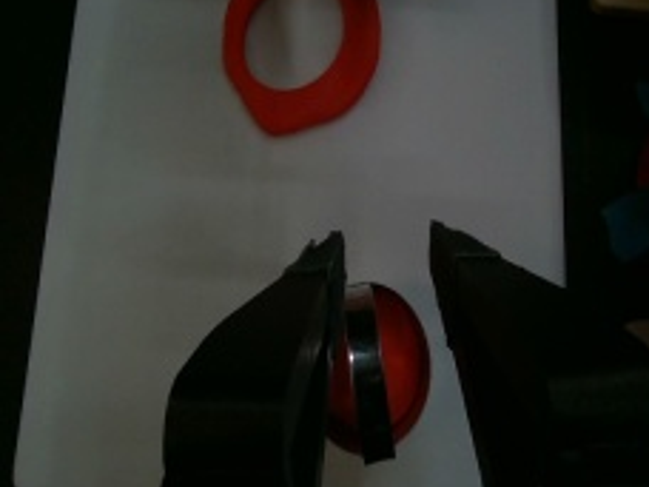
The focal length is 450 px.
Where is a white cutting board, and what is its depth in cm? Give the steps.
Pixel: (172, 209)
Endpoints: (61, 149), (558, 181)
Span in the image = √((558 − 61)² + (181 − 149)²) = 498 px
True span ≈ 26.9 cm
Distance = focal length × true span ÷ span in the image = 450 × 26.9 ÷ 498 = 24.3 cm
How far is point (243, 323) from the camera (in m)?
0.09
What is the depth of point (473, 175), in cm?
23.7
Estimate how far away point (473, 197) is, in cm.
23.6
